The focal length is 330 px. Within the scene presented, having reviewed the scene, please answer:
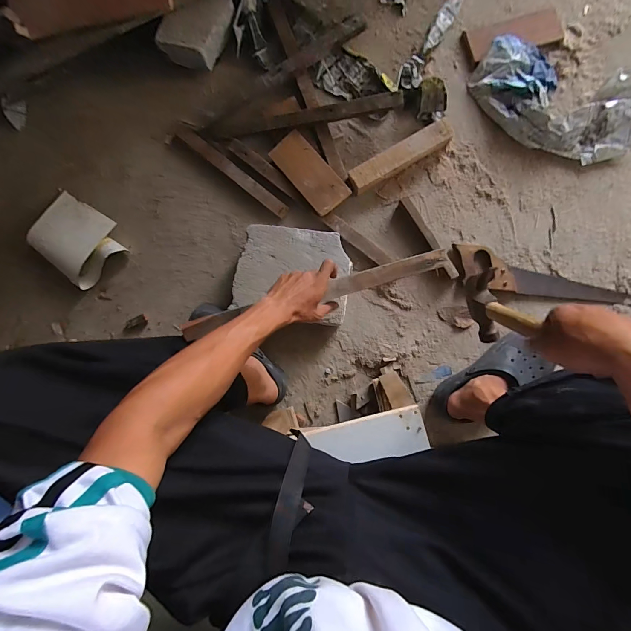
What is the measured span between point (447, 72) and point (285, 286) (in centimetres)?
66.7

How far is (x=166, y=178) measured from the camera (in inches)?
32.55

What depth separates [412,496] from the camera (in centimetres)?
39.0

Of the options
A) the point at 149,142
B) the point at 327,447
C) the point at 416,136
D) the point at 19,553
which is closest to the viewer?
the point at 19,553

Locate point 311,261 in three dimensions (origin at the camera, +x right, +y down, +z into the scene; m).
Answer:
(-0.010, -0.115, 0.704)

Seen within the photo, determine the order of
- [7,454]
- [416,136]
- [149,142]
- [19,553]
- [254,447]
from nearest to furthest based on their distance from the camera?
[19,553], [7,454], [254,447], [416,136], [149,142]

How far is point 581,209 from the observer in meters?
0.716

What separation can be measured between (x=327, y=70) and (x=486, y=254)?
1.865 feet

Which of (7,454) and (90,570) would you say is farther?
(7,454)

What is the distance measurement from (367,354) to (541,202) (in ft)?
1.678

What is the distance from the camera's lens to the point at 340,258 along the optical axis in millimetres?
700

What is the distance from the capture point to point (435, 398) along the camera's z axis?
723mm

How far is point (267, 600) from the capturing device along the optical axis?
272 millimetres

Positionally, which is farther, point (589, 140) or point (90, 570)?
point (589, 140)

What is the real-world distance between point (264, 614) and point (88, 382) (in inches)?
11.78

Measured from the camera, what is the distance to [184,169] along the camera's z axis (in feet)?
2.676

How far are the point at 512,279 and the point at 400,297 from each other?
0.774ft

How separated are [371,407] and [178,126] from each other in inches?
32.08

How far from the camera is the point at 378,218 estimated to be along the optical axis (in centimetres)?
76.2

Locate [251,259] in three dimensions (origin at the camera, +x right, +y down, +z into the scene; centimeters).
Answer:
(-13.9, -12.2, 71.6)

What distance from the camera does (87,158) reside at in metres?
0.835

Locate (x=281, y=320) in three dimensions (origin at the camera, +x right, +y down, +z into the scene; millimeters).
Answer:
(-50, 8, 482)

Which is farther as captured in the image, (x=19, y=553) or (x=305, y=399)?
(x=305, y=399)
